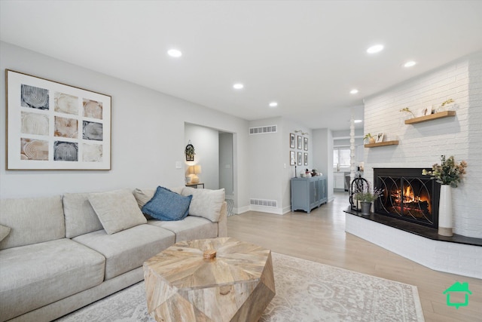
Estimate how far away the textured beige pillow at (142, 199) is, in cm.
309.6
